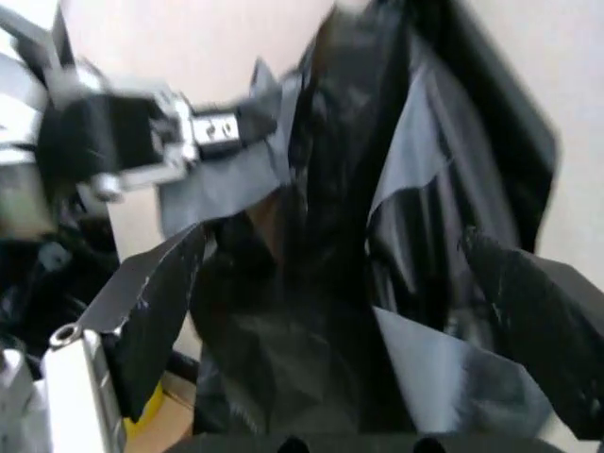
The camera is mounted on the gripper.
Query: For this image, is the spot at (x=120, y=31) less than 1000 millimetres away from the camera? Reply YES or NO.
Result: YES.
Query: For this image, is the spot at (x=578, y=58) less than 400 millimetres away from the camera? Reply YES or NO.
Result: YES.
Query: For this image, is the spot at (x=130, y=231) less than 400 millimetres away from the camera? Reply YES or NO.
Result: NO.
